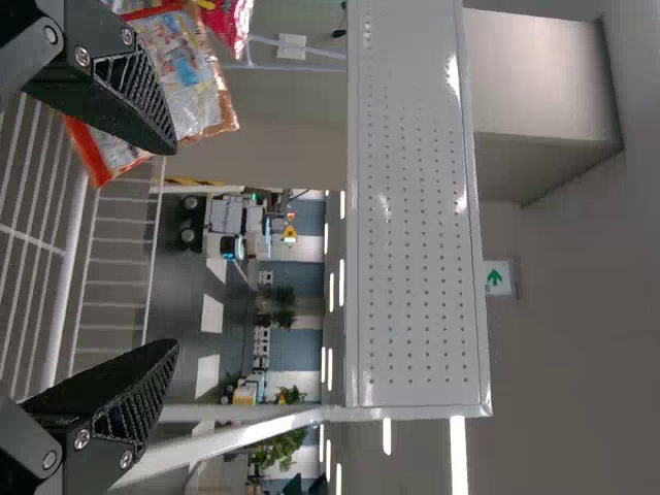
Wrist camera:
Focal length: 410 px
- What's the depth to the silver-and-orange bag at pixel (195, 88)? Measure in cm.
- Around 52.1 cm.
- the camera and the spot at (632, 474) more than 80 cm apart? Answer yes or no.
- yes
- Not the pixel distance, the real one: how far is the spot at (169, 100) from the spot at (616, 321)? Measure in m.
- 2.073 m
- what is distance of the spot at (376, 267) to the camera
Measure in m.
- 0.539 m, roughly.
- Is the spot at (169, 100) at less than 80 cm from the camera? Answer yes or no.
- yes
